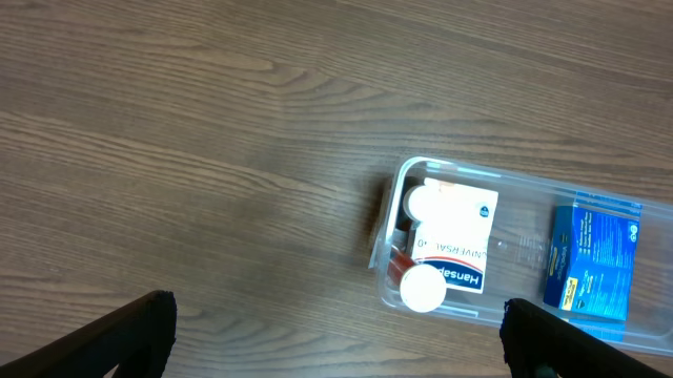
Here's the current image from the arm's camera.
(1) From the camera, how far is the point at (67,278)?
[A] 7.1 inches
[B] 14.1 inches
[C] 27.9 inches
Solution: [B] 14.1 inches
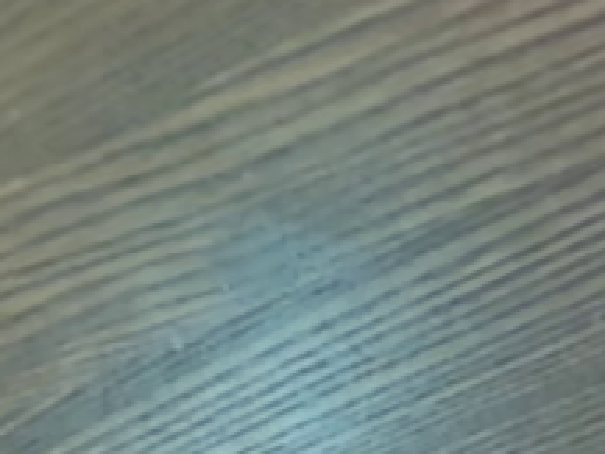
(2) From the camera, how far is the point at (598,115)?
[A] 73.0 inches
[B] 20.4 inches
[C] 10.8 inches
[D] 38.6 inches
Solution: [C] 10.8 inches
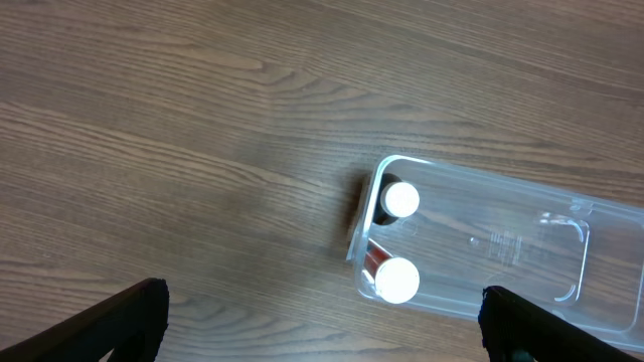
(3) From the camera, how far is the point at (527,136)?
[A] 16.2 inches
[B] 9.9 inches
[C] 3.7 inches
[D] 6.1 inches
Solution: [A] 16.2 inches
